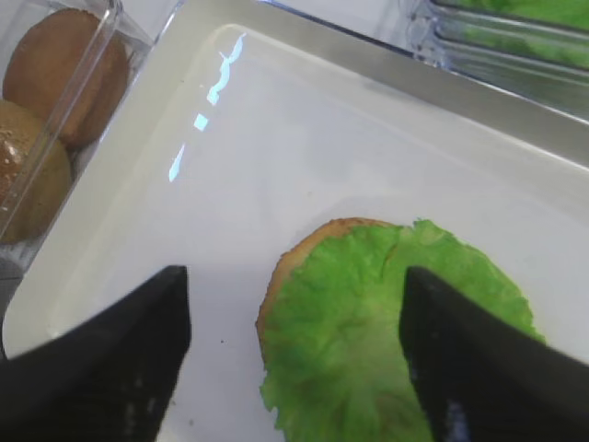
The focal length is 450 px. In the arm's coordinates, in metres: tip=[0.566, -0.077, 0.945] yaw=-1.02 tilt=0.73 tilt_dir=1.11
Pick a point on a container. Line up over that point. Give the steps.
Container: pixel (31, 202)
Going straight down, the gripper lands at: (376, 303)
Gap right in the picture ≈ -0.204 m
Gap up in the picture ≈ 0.058 m
Picture right, in the arm's axes = (cos(yaw), sin(yaw)) = (cos(-1.02), sin(-1.02)) = (0.523, -0.852)
Picture up, in the arm's axes = (-sin(yaw), cos(yaw)) = (0.852, 0.523)
Move = gap right × picture right + gap up × picture up = -0.204 × (0.523, -0.852) + 0.058 × (0.852, 0.523) = (-0.057, 0.204) m
Goal = tip + move = (0.566, -0.077) + (-0.057, 0.204) = (0.509, 0.127) m
Distance to move = √((-0.057)² + 0.204²) = 0.212 m
Lined up before the move (within 0.02 m)? 0.212 ≥ 0.02, so no
